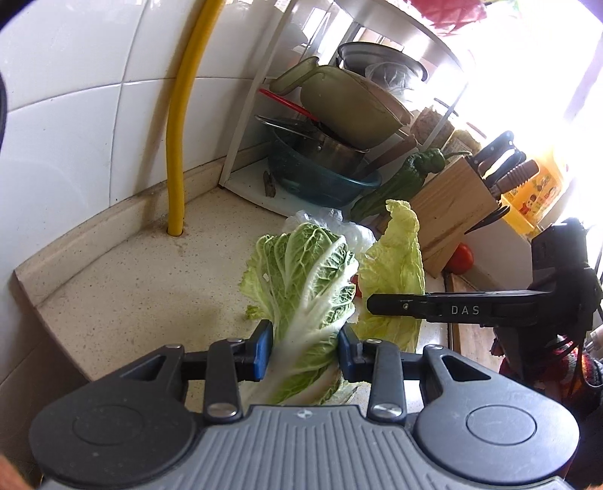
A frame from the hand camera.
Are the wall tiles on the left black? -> No, they're white.
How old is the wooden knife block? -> The photo can't show how old the knife block is.
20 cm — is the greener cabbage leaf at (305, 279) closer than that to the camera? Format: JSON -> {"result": true}
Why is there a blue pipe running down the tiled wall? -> The pipe is yellow, not blue.
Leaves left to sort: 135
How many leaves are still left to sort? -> 135 leaves
